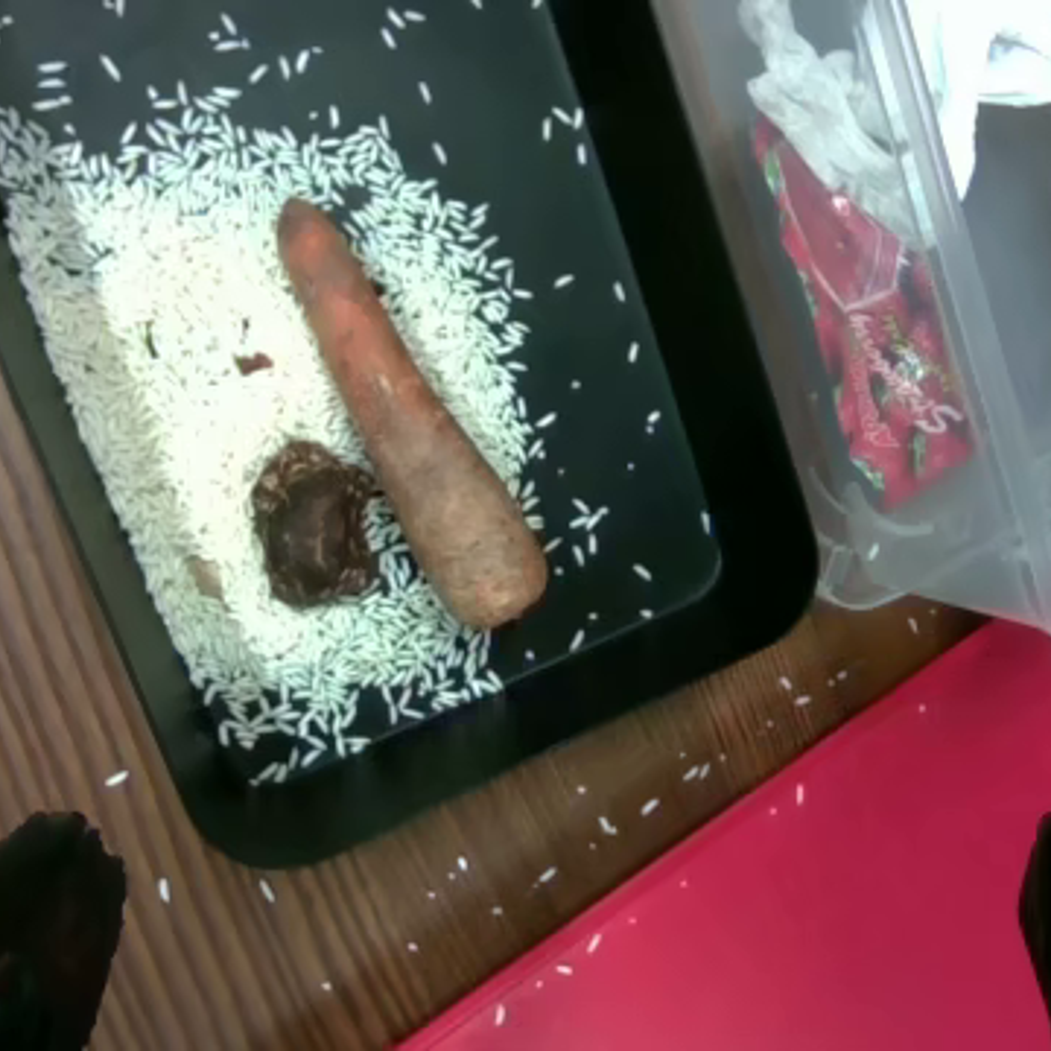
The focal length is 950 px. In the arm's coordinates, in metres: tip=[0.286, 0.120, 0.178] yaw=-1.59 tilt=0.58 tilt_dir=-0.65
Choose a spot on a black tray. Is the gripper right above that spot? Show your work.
Black tray: pixel (629, 322)
Where the gripper would land: (331, 644)
Error right in the picture ≈ 0.091 m
Error up in the picture ≈ 0.100 m
Picture right, in the arm's axes = (cos(yaw), sin(yaw)) = (cos(-1.59), sin(-1.59)) = (-0.019, -1.000)
Picture up, in the arm's axes = (-sin(yaw), cos(yaw)) = (1.000, -0.019)
Move = error right × picture right + error up × picture up = 0.091 × (-0.019, -1.000) + 0.100 × (1.000, -0.019) = (0.098, -0.093) m
Target = tip + move = (0.286, 0.120) + (0.098, -0.093) = (0.384, 0.027) m
Distance to move = √(0.098² + (-0.093)²) = 0.135 m
Lined up (within 0.02 m)? 0.135 ≥ 0.02, so no
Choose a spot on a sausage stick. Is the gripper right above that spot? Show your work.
Sausage stick: pixel (410, 410)
Where the gripper would land: (331, 644)
Error right in the picture ≈ 0.017 m
Error up in the picture ≈ 0.064 m
Picture right, in the arm's axes = (cos(yaw), sin(yaw)) = (cos(-1.59), sin(-1.59)) = (-0.019, -1.000)
Picture up, in the arm's axes = (-sin(yaw), cos(yaw)) = (1.000, -0.019)
Move = error right × picture right + error up × picture up = 0.017 × (-0.019, -1.000) + 0.064 × (1.000, -0.019) = (0.064, -0.018) m
Target = tip + move = (0.286, 0.120) + (0.064, -0.018) = (0.350, 0.102) m
Distance to move = √(0.064² + (-0.018)²) = 0.066 m
Lined up (within 0.02 m)? 0.066 ≥ 0.02, so no
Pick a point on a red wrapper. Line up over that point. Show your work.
Red wrapper: pixel (862, 322)
Where the gripper would land: (331, 644)
Error right in the picture ≈ 0.167 m
Error up in the picture ≈ 0.103 m
Picture right, in the arm's axes = (cos(yaw), sin(yaw)) = (cos(-1.59), sin(-1.59)) = (-0.019, -1.000)
Picture up, in the arm's axes = (-sin(yaw), cos(yaw)) = (1.000, -0.019)
Move = error right × picture right + error up × picture up = 0.167 × (-0.019, -1.000) + 0.103 × (1.000, -0.019) = (0.100, -0.169) m
Target = tip + move = (0.286, 0.120) + (0.100, -0.169) = (0.386, -0.049) m
Distance to move = √(0.100² + (-0.169)²) = 0.196 m
Lined up to begin with (within 0.02 m)? 0.196 ≥ 0.02, so no
